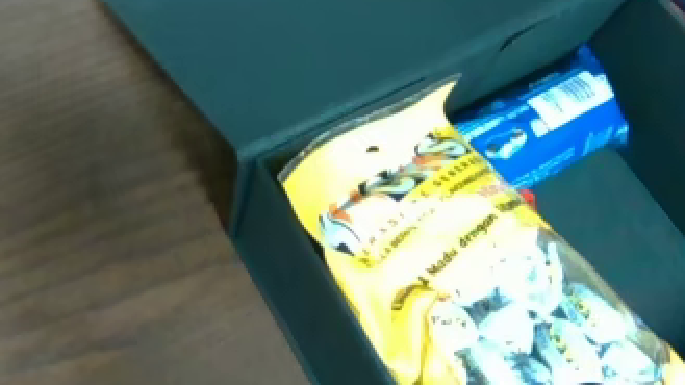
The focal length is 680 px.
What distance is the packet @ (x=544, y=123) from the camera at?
316 mm
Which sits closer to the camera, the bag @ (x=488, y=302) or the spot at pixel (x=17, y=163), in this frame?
the bag @ (x=488, y=302)
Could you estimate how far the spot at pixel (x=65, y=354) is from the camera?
273 mm
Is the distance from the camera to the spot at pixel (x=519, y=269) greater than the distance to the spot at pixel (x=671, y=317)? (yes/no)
no
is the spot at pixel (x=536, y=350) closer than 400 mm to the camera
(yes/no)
yes
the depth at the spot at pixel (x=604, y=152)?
370 mm
